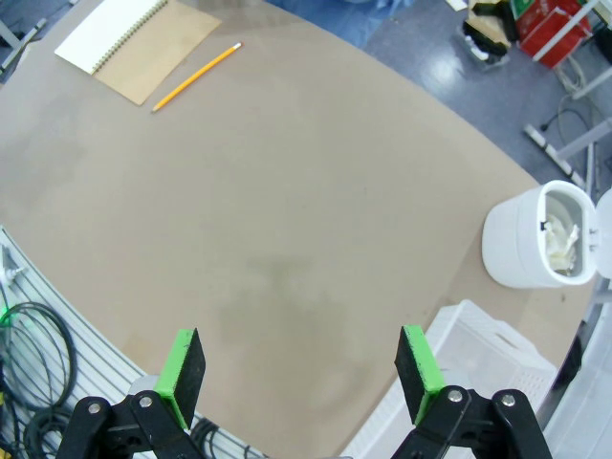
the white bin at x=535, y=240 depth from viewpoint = 13.9 in
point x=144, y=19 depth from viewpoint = 19.8 in
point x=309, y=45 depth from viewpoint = 20.2 in
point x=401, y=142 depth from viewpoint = 19.6 in
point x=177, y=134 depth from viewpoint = 18.8 in
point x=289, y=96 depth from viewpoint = 19.6 in
